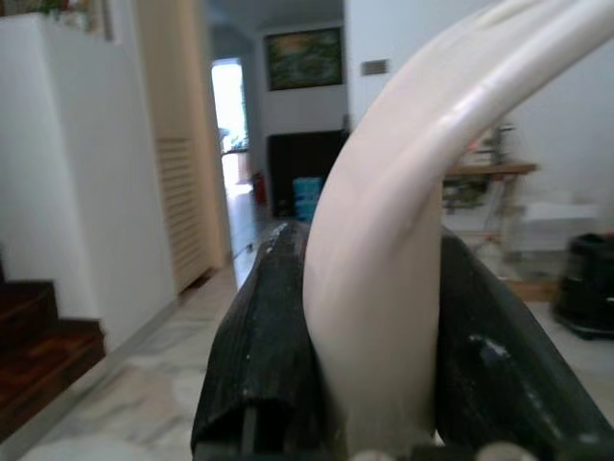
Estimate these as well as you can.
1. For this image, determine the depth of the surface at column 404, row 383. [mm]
Roughly 61mm from the viewpoint.
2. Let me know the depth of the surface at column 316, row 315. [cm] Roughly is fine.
The camera is 6cm from the surface at column 316, row 315.
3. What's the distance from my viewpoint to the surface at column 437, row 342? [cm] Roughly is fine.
About 6cm from the camera.
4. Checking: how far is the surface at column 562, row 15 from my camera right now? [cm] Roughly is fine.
Maybe 7cm.
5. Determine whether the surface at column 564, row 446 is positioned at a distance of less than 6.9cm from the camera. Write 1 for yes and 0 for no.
0
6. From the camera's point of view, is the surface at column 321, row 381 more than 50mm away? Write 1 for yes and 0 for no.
1
